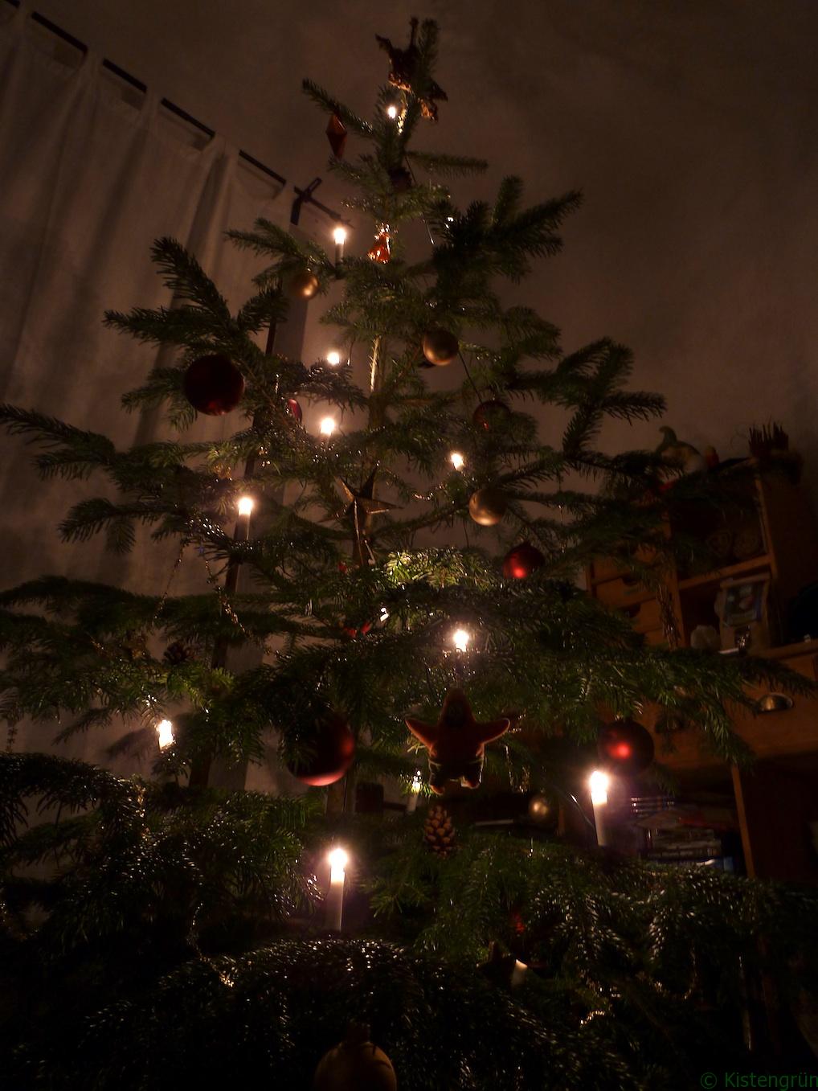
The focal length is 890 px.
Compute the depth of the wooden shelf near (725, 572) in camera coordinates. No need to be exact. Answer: Approximately 2.1 m.
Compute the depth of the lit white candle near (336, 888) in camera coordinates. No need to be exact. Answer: Approximately 0.9 m.
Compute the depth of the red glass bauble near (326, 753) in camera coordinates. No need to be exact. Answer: Approximately 0.9 m.
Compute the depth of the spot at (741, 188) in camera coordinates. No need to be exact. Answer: Approximately 2.5 m.
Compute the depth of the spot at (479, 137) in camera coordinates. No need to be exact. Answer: Approximately 2.8 m.
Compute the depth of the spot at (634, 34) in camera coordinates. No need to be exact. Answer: Approximately 2.6 m.
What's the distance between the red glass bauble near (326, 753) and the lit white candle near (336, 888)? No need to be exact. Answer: Approximately 0.2 m.
